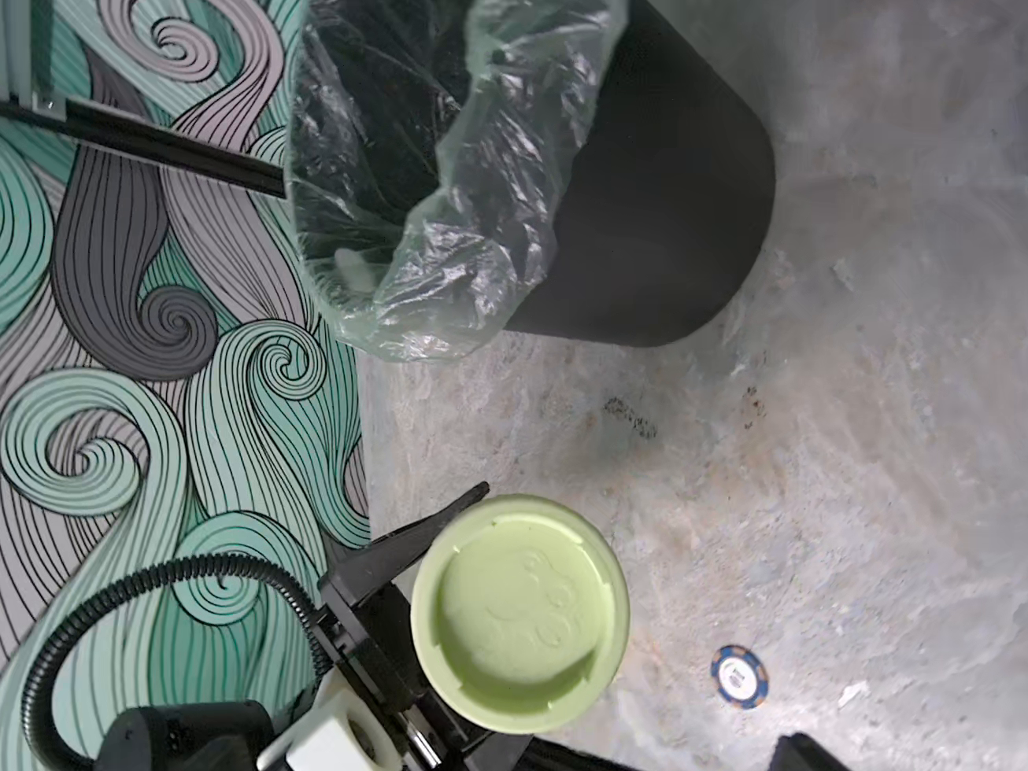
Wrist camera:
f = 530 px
Determine the physical width of the lid at (x=519, y=598). In centimetres, please.
=> roughly 7.6 cm
Need depth of the lid at (x=519, y=598) from the camera. In centimetres, please.
=> It's 19.1 cm away.
